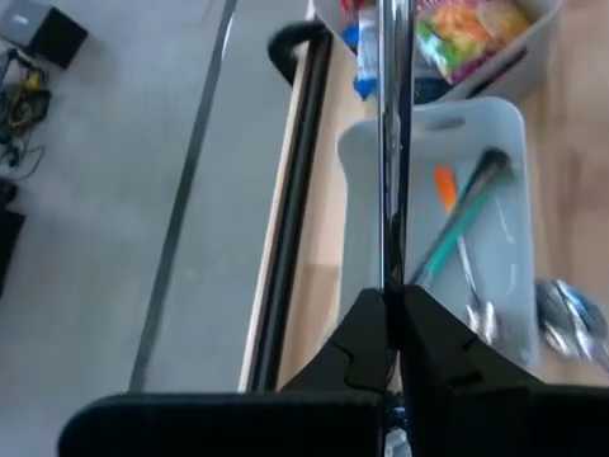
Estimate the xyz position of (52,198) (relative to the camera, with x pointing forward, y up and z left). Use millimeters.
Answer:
(2290, 156, 1311)

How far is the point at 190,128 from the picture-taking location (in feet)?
6.266

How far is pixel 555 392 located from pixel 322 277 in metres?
0.353

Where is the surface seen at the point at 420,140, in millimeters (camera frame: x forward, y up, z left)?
(327, 72, -95)

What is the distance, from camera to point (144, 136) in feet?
6.780

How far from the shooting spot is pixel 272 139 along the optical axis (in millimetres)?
1639

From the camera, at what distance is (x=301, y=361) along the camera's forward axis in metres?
0.371

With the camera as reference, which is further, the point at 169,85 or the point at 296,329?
the point at 169,85

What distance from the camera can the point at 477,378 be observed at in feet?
0.192

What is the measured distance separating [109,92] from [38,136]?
0.578 m

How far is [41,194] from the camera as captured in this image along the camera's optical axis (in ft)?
7.718

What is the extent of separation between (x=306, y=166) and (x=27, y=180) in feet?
8.439

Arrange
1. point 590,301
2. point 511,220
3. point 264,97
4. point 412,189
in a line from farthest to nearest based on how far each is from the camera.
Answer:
point 264,97 > point 412,189 > point 511,220 > point 590,301

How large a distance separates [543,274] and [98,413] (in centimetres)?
32.4

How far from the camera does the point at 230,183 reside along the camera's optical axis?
66.07 inches

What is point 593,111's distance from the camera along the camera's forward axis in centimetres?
30.9

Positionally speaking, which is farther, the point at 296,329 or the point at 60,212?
the point at 60,212

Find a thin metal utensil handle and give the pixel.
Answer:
(390, 151)
